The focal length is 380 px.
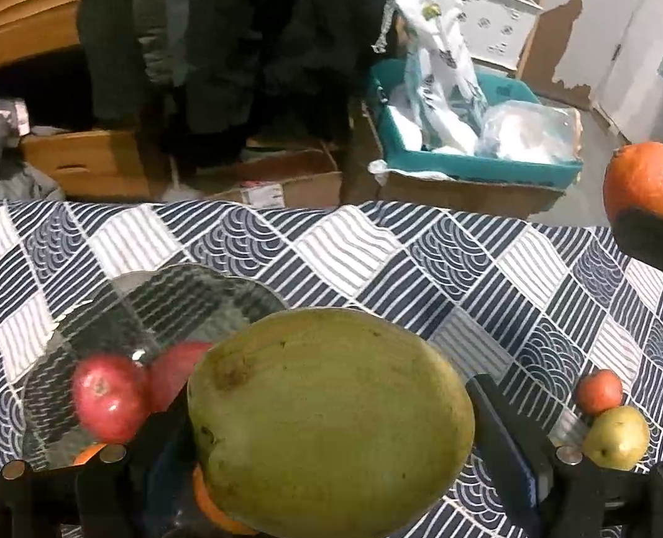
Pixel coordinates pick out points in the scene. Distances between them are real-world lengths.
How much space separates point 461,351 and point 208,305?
21.9 cm

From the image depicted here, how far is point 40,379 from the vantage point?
0.793 ft

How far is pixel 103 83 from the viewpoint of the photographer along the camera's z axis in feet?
1.546

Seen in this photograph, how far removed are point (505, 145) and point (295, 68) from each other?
0.361 meters

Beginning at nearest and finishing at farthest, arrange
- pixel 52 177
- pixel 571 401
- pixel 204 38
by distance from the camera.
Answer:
pixel 571 401 < pixel 204 38 < pixel 52 177

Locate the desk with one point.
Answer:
(404, 252)

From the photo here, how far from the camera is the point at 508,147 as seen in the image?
1.794 ft

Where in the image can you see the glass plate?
[193,290]

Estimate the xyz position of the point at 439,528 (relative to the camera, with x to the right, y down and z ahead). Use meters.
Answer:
(0.075, 0.182, 0.214)

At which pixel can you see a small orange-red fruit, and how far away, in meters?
(599, 390), 0.274 meters

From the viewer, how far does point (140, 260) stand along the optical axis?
0.321 meters

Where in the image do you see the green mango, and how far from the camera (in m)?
(330,432), 0.075 m

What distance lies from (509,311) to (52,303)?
0.443 m

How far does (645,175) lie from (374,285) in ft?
0.791

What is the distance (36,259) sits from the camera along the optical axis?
311 millimetres

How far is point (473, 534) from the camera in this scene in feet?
0.706

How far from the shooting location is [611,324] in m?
0.354

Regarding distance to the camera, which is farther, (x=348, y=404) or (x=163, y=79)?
(x=163, y=79)

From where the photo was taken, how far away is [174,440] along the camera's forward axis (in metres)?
0.078

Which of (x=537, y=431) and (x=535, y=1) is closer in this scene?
(x=537, y=431)

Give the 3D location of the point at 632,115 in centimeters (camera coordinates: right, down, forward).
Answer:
(143.6, -74.4, 129.0)

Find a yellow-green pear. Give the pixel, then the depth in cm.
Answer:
[617, 437], 22.3 cm
